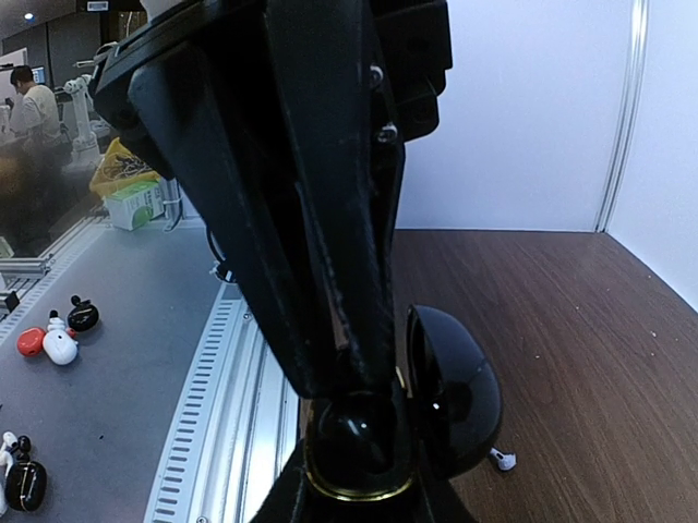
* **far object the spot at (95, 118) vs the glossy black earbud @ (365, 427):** the spot at (95, 118)
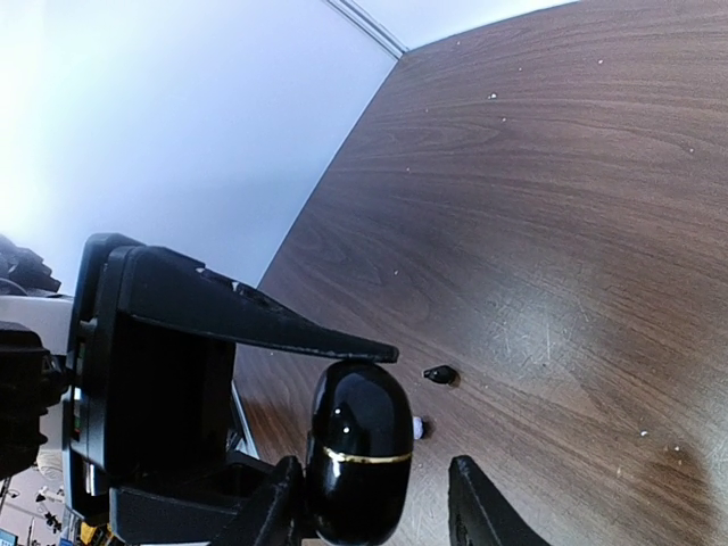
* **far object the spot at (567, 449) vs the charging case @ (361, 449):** the spot at (567, 449)
